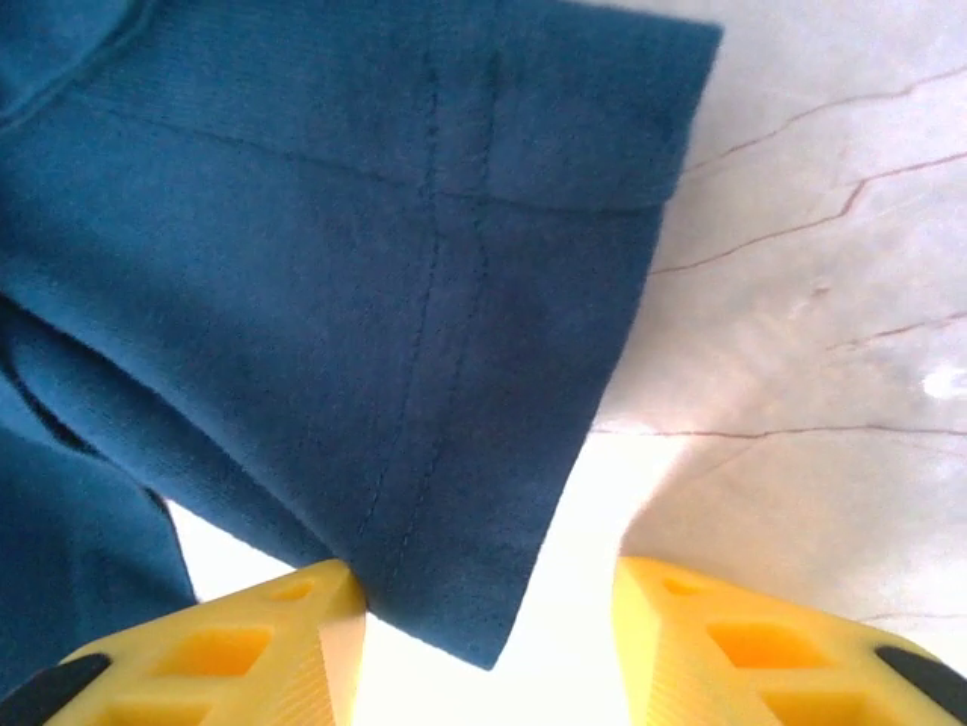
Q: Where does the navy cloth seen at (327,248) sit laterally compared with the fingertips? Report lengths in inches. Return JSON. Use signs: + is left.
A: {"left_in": 0.9}
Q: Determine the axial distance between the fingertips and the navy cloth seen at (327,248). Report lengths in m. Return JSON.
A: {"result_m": 0.011}
